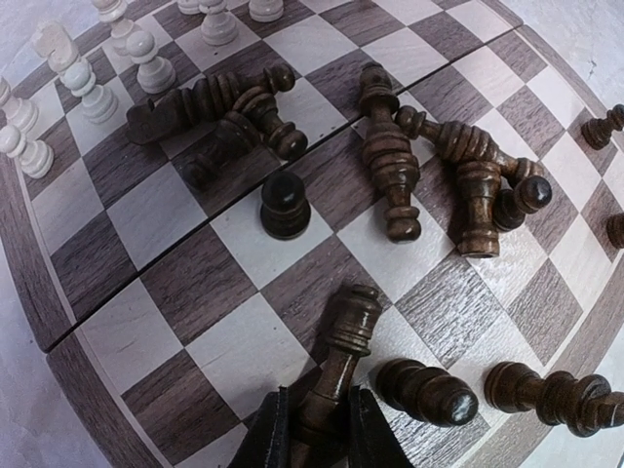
### How far is the spot at pixel (x=483, y=308) from me, looking through this camera?
about 108mm

### How far is the spot at pixel (x=42, y=334) from the spot at pixel (x=383, y=186)?
about 135mm

### is the camera less than 60mm away from the spot at pixel (x=569, y=303)
True or false?
false

### What distance separates the spot at pixel (x=59, y=191) from the camera?
about 113mm

### Estimate the distance between the camera and the spot at pixel (x=42, y=334).
about 98mm

### Compute the depth of the spot at pixel (x=508, y=319) in camera coordinates.
about 107mm

### I'd like the distance from the camera to the spot at pixel (x=443, y=292).
about 109mm

### I'd like the distance from the camera to the spot at pixel (x=383, y=186).
about 107mm

